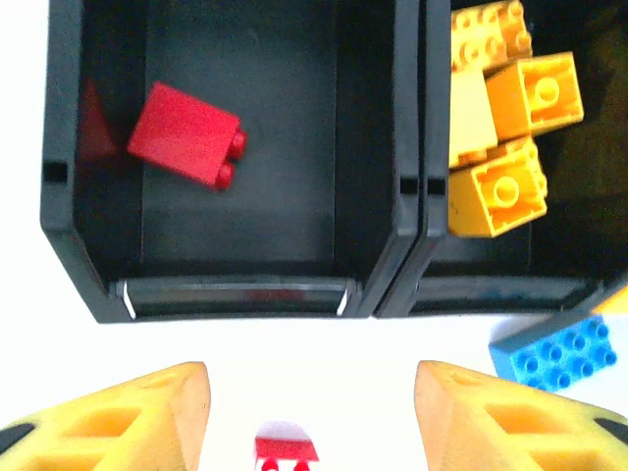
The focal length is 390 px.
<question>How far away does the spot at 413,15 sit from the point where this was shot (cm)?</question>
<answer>13.8 cm.</answer>
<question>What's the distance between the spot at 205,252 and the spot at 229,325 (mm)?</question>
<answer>40 mm.</answer>
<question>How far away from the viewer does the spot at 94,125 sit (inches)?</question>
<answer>5.2 in.</answer>
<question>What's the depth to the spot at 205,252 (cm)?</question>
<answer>19.8 cm.</answer>
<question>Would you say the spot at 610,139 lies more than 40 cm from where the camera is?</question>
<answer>No.</answer>
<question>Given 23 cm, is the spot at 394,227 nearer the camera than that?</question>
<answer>Yes.</answer>
